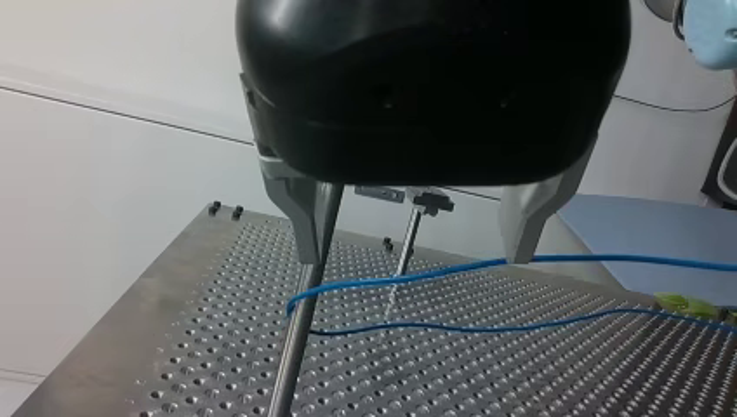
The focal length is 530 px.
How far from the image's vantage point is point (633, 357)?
1.846 ft

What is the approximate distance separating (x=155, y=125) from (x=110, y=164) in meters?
0.13

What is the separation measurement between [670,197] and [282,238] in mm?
1302

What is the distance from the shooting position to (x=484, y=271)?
73.1 centimetres

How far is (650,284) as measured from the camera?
896 millimetres

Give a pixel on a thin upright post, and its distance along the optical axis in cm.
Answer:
[291, 365], 27.8 cm

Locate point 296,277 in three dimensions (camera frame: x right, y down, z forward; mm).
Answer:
(-81, 54, 544)

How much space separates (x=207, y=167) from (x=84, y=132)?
10.20 inches

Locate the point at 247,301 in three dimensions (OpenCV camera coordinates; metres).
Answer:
(-0.112, 0.067, 0.465)

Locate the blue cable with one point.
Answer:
(452,270)

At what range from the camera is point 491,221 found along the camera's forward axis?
125.1cm

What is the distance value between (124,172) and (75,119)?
0.469ft

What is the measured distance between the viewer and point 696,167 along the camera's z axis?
150.8 cm

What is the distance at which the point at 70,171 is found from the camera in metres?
1.14

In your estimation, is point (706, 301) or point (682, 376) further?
point (706, 301)

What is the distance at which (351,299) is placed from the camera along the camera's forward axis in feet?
1.72

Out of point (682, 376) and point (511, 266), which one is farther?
point (511, 266)

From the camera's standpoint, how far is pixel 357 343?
441mm

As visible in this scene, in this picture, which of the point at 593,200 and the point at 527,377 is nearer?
the point at 527,377
